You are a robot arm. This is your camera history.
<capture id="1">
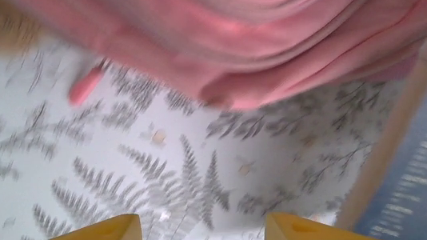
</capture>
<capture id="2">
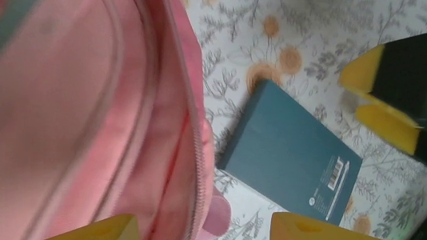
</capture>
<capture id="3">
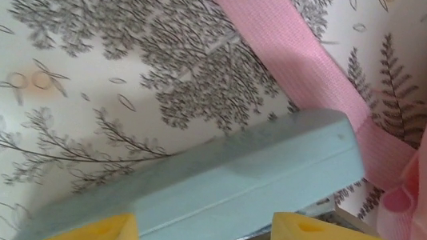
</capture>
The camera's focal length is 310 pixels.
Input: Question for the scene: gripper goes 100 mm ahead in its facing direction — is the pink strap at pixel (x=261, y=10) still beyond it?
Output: no
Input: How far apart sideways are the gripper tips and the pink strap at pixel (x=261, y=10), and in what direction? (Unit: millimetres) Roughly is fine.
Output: 24 right
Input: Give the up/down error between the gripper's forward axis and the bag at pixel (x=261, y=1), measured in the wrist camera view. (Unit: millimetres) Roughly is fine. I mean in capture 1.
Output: 55 up
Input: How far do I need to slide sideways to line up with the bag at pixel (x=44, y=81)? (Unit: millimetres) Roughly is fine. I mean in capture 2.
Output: 74 left
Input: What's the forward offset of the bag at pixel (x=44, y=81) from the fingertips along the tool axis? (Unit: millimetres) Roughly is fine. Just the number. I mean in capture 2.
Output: 67
